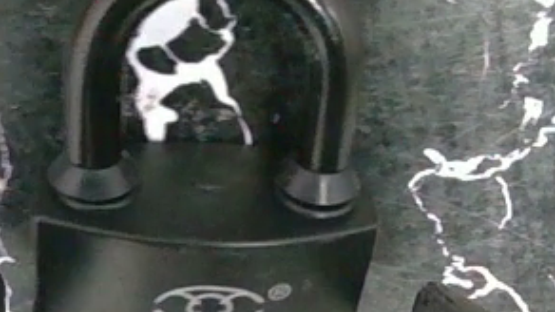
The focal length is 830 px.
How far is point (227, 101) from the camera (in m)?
0.131
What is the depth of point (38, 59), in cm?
12.5
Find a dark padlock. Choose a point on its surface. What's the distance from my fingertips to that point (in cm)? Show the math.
Where the fingertips would meet: pixel (203, 292), depth ≈ 14.9 cm
Dark padlock: pixel (206, 242), depth ≈ 11.7 cm
Ahead = object depth − fingertip depth = 11.7 − 14.9 = -3.2 cm
Right of the fingertips ≈ 0.1 cm
Down from the fingertips ≈ -1.1 cm
Straight-line distance = √(ahead² + right² + down²) = √((-3.2)² + 0.1² + (-1.1)²) = 3.4 cm
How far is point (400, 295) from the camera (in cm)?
16.6
